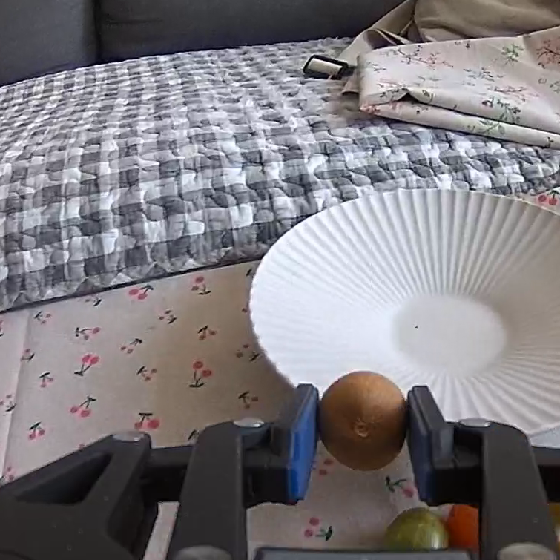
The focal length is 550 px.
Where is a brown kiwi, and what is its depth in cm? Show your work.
Location: (363, 418)
Opposite edges: (362, 371), (362, 471)
Size in the image = 471 − 371 = 100 px
Actual size ≈ 2.6 cm
Depth = focal length × actual size / size in the image = 550 × 2.6 / 100 = 14.3 cm
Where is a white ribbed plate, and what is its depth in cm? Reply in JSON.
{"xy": [557, 281], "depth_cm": 32.0}
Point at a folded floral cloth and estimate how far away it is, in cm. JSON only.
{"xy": [520, 87], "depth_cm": 54.0}
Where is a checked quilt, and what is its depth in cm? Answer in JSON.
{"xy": [132, 156], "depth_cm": 39.9}
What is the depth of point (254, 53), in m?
0.74
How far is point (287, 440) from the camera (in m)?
0.11
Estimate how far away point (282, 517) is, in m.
0.22
